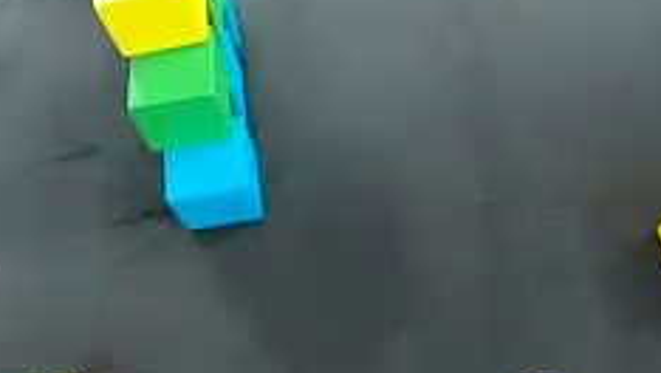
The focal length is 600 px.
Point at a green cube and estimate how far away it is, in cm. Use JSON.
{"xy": [179, 103], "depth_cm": 18.9}
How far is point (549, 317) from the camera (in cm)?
19.9
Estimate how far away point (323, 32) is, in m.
0.27
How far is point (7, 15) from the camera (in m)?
0.30
